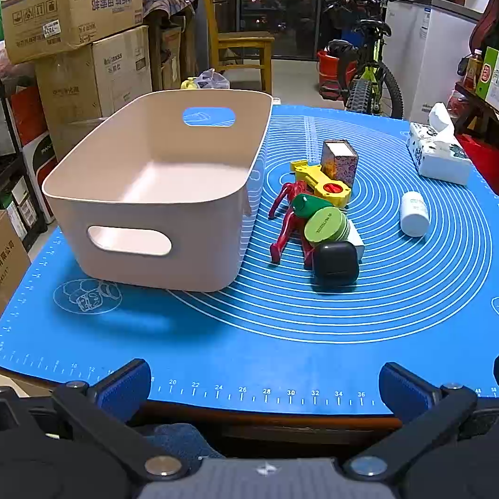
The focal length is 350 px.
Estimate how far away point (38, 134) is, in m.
0.933
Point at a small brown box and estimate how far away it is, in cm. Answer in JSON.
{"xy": [338, 154], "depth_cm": 44.3}
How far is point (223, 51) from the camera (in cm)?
182.3
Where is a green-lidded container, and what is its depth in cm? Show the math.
Position in the image: (328, 224)
Edges: (304, 228), (348, 221)
Size in pixels = sqrt((348 - 304)**2 + (228 - 221)**2) = 45 px
Real size ~ 4.9 cm
Distance = focal length * real size / size in pixels = 350 * 4.9 / 45 = 38.1 cm
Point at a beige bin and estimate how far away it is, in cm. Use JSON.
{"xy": [174, 223], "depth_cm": 26.1}
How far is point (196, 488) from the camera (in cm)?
5.2
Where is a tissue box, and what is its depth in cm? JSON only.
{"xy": [445, 161], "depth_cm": 50.5}
